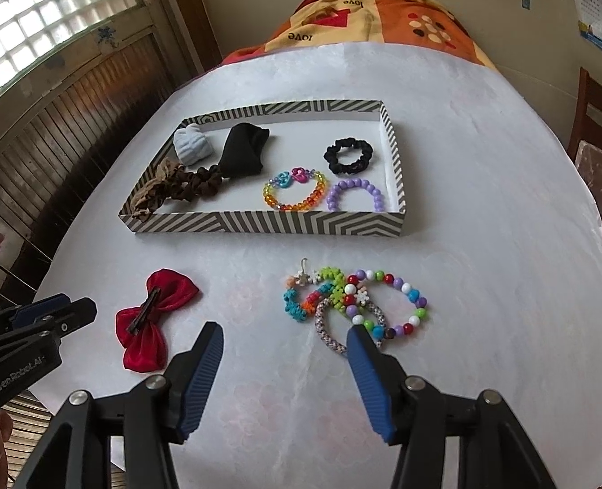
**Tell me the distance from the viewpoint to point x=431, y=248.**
0.250 metres

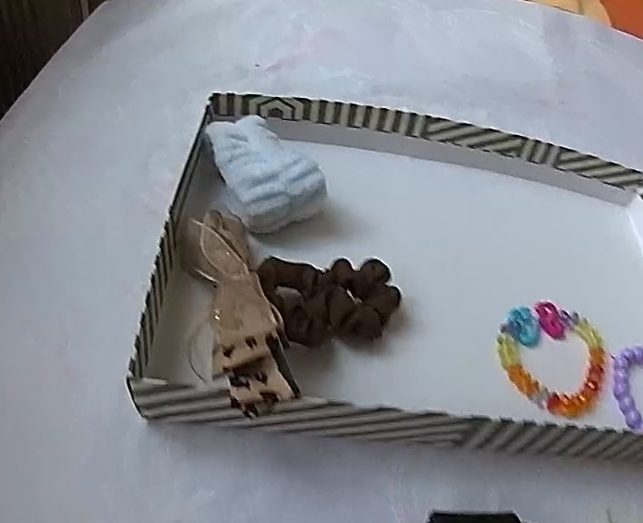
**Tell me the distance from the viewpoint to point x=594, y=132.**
0.467 metres

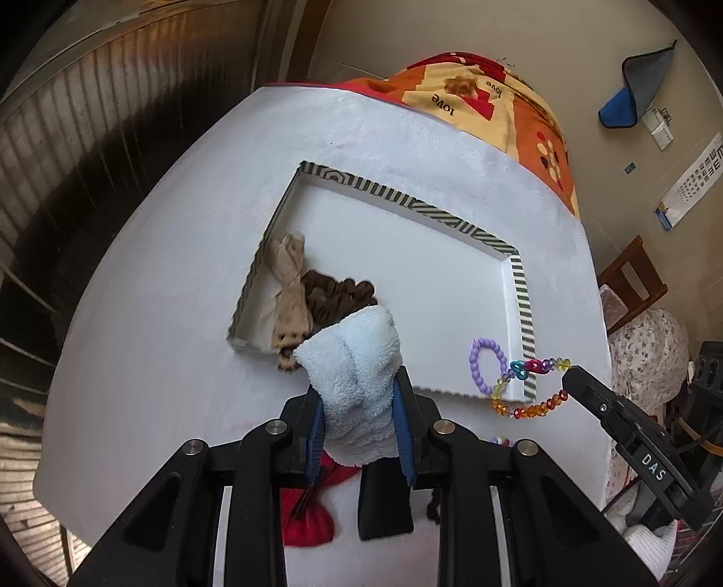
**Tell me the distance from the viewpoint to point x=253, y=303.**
0.239 metres

